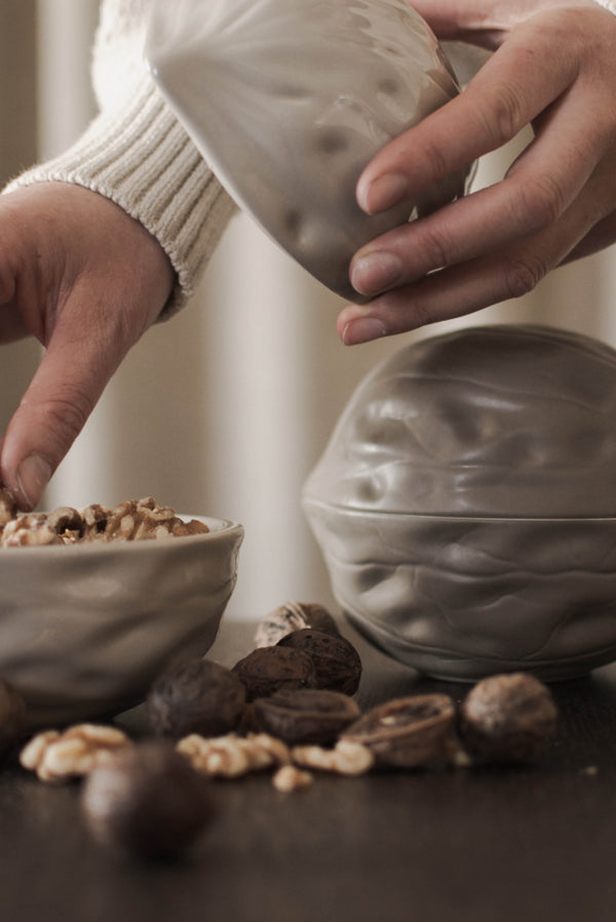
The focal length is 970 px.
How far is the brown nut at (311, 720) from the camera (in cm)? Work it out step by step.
Edge pixels: (252, 716), (359, 714)
True size ~ 4.2 cm
Apparent size = sqrt((359 - 252)**2 + (716 - 714)**2) = 107 px
Distance = focal length * true size / apparent size = 970 * 4.2 / 107 = 38.1 cm
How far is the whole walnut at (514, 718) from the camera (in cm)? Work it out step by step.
Edge pixels: (459, 718), (557, 718)
True size ~ 3.7 cm
Apparent size = 557 - 459 = 98 px
Distance = focal length * true size / apparent size = 970 * 3.7 / 98 = 36.6 cm
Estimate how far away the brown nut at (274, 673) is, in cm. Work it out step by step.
Edge pixels: (239, 679), (311, 662)
True size ~ 3.4 cm
Apparent size = sqrt((311 - 239)**2 + (679 - 662)**2) = 74 px
Distance = focal length * true size / apparent size = 970 * 3.4 / 74 = 44.6 cm
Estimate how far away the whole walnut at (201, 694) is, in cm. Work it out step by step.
Edge pixels: (146, 700), (245, 700)
True size ~ 3.9 cm
Apparent size = 245 - 146 = 99 px
Distance = focal length * true size / apparent size = 970 * 3.9 / 99 = 38.2 cm
